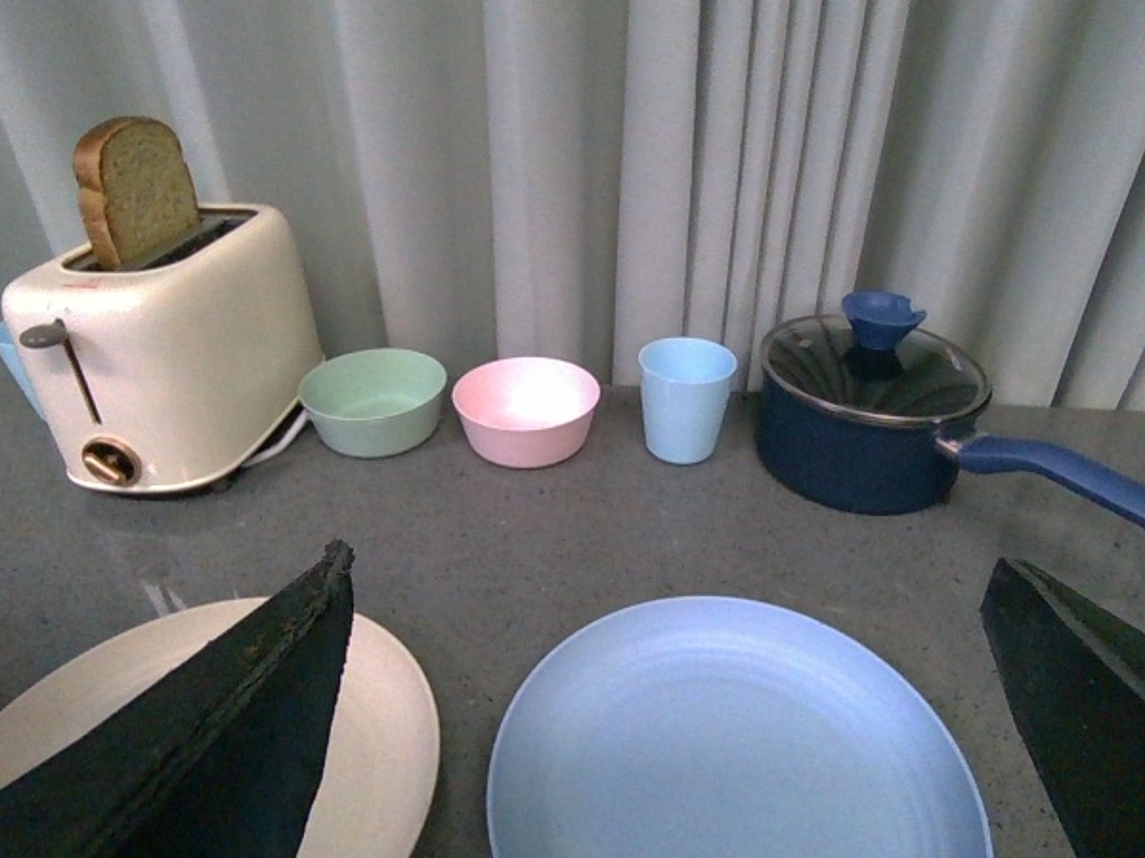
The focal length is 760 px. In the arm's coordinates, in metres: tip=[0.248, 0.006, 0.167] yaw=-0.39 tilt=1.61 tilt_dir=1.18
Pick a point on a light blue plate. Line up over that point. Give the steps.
Light blue plate: at (691, 725)
Where the gripper would land: below the image
Gap right in the image ≈ 0.034 m
Gap up in the image ≈ 0.193 m
Image right, in the arm's axes = (cos(yaw), sin(yaw)) = (cos(-0.39), sin(-0.39)) = (0.925, -0.380)
Image up, in the arm's axes = (-sin(yaw), cos(yaw)) = (0.380, 0.925)
Move = gap right × image right + gap up × image up = 0.034 × (0.925, -0.380) + 0.193 × (0.380, 0.925) = (0.105, 0.166) m
Goal = tip + move = (0.248, 0.006) + (0.105, 0.166) = (0.353, 0.172) m
Length of the move = √(0.105² + 0.166²) = 0.196 m
Already lined up (within 0.02 m)? 0.196 ≥ 0.02, so no
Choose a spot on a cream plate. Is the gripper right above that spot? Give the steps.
Cream plate: at (381, 767)
Where the gripper would land: below the image
Gap right in the image ≈ -0.117 m
Gap up in the image ≈ 0.161 m
Image right, in the arm's axes = (cos(yaw), sin(yaw)) = (cos(-0.39), sin(-0.39)) = (0.925, -0.380)
Image up, in the arm's axes = (-sin(yaw), cos(yaw)) = (0.380, 0.925)
Move = gap right × image right + gap up × image up = -0.117 × (0.925, -0.380) + 0.161 × (0.380, 0.925) = (-0.047, 0.193) m
Goal = tip + move = (0.248, 0.006) + (-0.047, 0.193) = (0.201, 0.199) m
Length of the move = √((-0.047)² + 0.193²) = 0.199 m
Lined up (within 0.02 m)? 0.199 ≥ 0.02, so no
